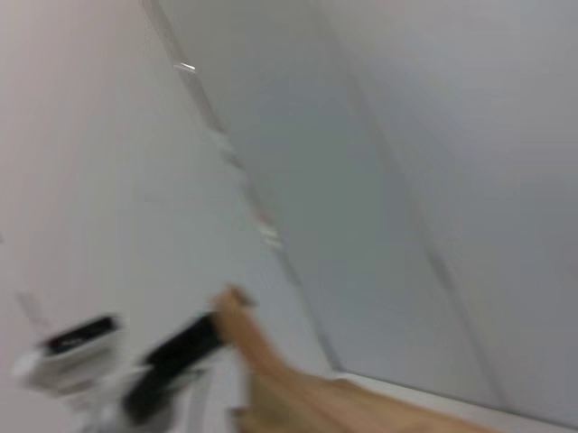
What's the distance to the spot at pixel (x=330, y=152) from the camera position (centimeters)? 76.9 cm
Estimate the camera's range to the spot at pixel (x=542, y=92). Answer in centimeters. 47.6 cm
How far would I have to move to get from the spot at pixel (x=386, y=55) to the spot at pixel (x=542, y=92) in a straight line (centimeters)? 18.8 cm
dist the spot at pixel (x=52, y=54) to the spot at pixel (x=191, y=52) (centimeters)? 23.2 cm
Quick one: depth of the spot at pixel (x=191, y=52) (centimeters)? 99.1 cm
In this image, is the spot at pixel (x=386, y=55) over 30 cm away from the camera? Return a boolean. true
